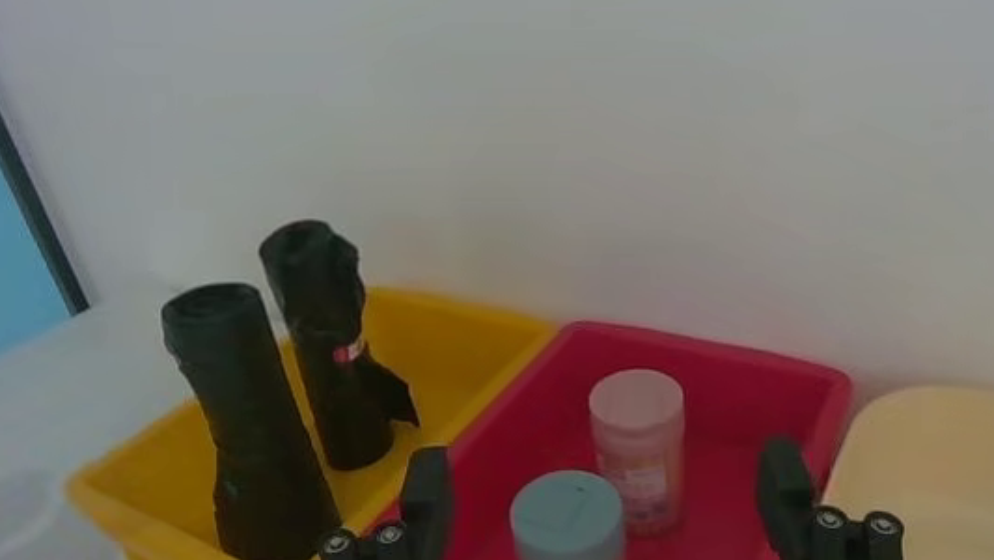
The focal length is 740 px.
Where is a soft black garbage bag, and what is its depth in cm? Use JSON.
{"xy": [312, 266], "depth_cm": 40.3}
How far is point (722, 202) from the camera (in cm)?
40.9
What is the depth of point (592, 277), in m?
0.477
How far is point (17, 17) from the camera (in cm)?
64.9
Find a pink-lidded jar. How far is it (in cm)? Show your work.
Location: (635, 404)
Edges: (636, 370), (636, 532)
Size in the image = 532 − 370 = 162 px
Physical size ≈ 8.9 cm
Depth = focal length × physical size / size in the image = 740 × 8.9 / 162 = 40.7 cm
